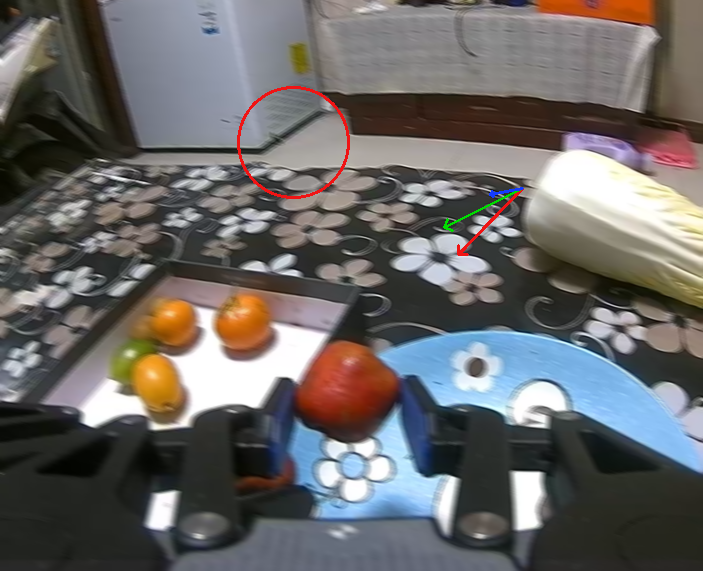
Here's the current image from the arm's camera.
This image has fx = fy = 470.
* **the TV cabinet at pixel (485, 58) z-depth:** 1491 millimetres.
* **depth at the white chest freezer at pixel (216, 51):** 1694 millimetres.
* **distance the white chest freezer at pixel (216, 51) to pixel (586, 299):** 1814 millimetres.
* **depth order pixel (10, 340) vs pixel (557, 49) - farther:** Pixel (557, 49).
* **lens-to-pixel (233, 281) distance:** 337 millimetres.
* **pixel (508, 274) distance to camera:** 354 millimetres.
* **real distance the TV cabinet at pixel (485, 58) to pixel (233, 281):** 1506 millimetres.
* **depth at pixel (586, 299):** 318 millimetres.
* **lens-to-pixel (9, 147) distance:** 1063 millimetres.
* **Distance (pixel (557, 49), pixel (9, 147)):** 1745 millimetres.
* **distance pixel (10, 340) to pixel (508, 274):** 453 millimetres.
